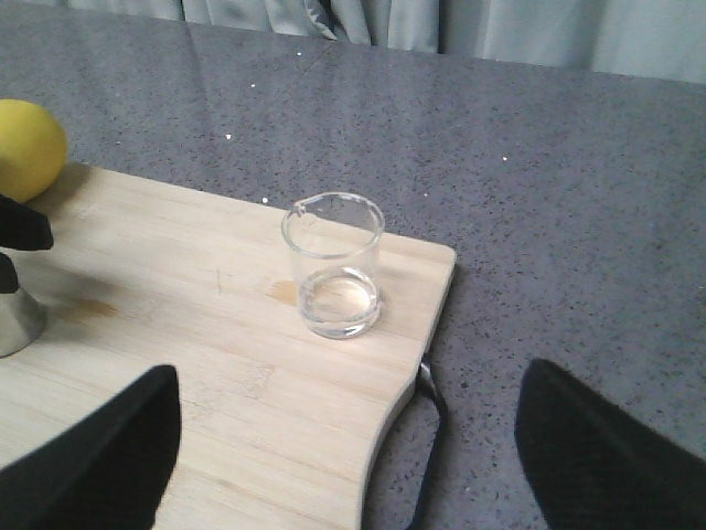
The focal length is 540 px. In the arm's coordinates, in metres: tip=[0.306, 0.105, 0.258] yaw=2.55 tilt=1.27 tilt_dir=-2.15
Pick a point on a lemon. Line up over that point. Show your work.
Lemon: pixel (33, 138)
Going straight down, the gripper lands: below the image
Error right in the image ≈ -0.201 m
Error up in the image ≈ 0.244 m
Image right, in the arm's axes = (cos(yaw), sin(yaw)) = (cos(2.55), sin(2.55)) = (-0.830, 0.558)
Image up, in the arm's axes = (-sin(yaw), cos(yaw)) = (-0.558, -0.830)
Move = error right * image right + error up * image up = -0.201 * (-0.830, 0.558) + 0.244 * (-0.558, -0.830) = (0.031, -0.315) m
Goal = tip + move = (0.306, 0.105) + (0.031, -0.315) = (0.337, -0.210) m
Length of the move = sqrt(0.031^2 + (-0.315)^2) = 0.317 m
Already lined up (within 0.02 m)? 0.317 >= 0.02, so no
